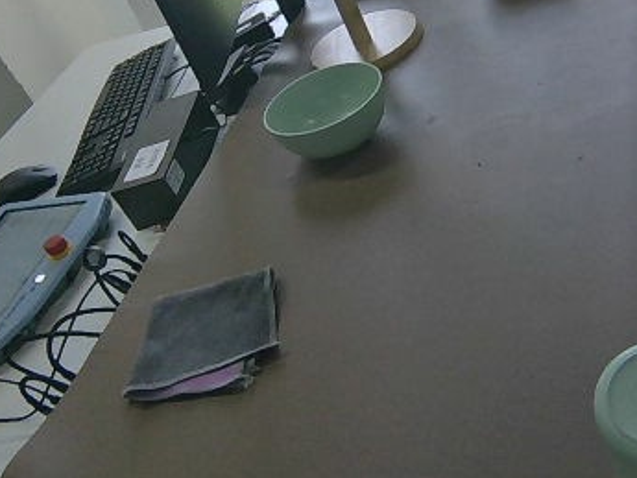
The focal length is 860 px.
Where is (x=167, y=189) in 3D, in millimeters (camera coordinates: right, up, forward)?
(-194, 64, 1112)

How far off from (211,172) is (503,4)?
0.40 meters

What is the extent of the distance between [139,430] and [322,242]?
0.746ft

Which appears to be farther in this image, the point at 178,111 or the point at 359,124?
the point at 178,111

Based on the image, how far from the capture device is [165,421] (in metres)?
0.70

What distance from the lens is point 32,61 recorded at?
254.6cm

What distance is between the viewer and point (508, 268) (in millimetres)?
663

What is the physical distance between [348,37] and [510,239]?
0.49 metres

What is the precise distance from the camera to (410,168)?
82.1 cm

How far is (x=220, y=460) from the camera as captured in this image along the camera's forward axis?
638 millimetres

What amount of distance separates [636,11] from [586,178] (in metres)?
0.27

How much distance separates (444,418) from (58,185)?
93.8cm

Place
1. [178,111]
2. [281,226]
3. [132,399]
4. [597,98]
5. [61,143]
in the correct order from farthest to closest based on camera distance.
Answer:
[61,143] → [178,111] → [281,226] → [597,98] → [132,399]

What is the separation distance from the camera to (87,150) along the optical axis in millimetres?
1380

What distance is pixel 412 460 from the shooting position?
565mm

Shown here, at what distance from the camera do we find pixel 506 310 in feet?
2.07

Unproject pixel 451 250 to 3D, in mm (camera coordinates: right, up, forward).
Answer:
(110, -9, 708)

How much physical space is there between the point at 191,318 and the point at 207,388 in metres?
0.09

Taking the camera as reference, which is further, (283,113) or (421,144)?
(283,113)

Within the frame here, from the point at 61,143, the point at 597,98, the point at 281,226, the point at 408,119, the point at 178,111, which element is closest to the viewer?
the point at 597,98

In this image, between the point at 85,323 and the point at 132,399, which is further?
the point at 85,323

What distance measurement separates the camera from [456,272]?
2.242ft

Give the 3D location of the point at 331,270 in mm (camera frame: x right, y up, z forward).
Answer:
(11, -27, 752)
